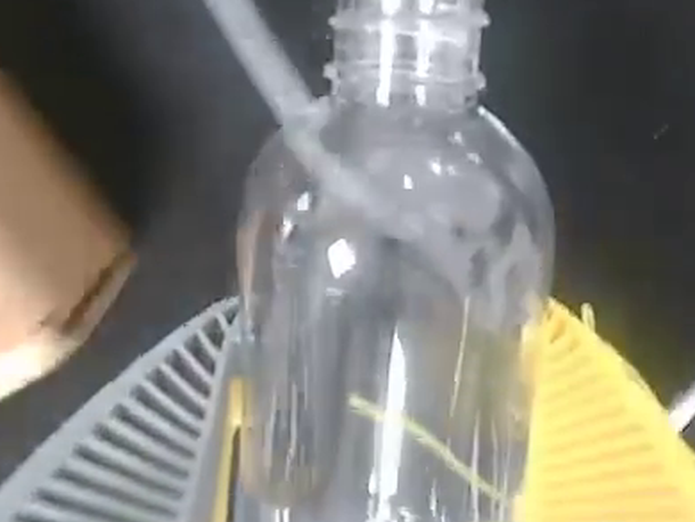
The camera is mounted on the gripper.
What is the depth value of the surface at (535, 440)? ~103 mm
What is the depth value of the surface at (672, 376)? ~202 mm
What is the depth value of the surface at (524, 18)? ~172 mm
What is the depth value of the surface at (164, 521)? ~91 mm
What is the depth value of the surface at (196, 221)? ~192 mm
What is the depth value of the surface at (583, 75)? ~176 mm
